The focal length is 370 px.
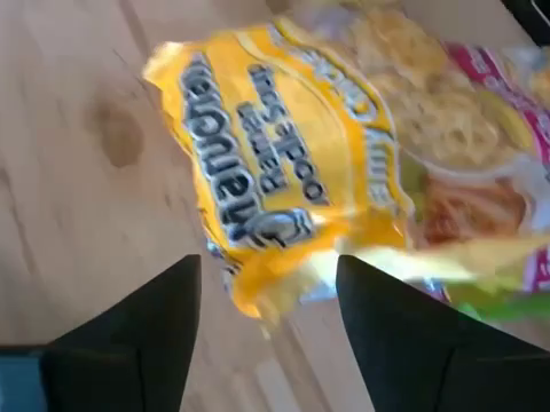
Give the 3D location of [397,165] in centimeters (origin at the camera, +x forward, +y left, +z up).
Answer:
(11.9, -3.7, 1.3)

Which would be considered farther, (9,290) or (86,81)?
(86,81)

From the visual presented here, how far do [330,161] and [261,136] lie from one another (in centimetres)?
2.4

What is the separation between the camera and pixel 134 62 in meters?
0.169

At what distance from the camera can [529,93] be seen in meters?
0.173

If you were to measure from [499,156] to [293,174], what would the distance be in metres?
0.067

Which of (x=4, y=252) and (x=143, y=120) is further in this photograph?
(x=143, y=120)

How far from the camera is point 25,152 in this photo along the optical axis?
14.2 cm

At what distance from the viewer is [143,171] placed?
0.151 m

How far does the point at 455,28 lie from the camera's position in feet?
0.743

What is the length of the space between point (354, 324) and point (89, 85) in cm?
14.7

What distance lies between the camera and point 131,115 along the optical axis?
0.159 metres

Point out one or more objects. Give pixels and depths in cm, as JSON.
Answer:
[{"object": "yellow packet", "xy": [280, 172], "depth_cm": 11.9}]

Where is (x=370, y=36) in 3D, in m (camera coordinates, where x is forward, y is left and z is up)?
(0.140, -0.035, 0.062)

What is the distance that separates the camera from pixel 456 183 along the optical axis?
0.119 metres

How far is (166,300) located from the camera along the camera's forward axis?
0.236ft

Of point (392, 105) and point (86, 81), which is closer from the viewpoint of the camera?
point (392, 105)

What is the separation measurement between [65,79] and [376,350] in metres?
0.163
